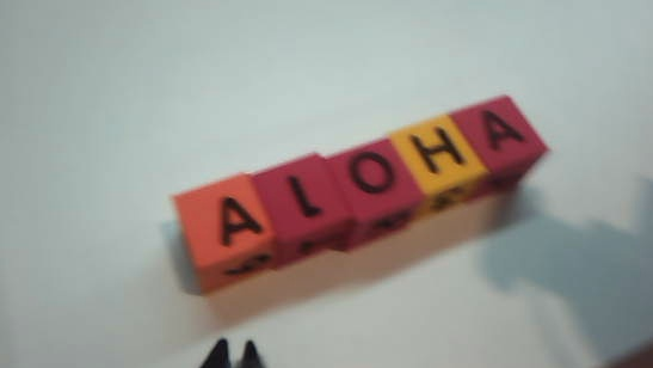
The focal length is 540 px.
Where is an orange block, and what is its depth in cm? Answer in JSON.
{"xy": [222, 214], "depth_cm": 33.7}
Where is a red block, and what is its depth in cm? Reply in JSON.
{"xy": [299, 194], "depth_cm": 34.8}
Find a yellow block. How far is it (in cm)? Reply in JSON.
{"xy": [448, 170], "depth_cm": 36.7}
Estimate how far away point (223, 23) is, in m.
0.493
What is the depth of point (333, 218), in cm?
34.1
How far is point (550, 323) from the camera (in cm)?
36.8
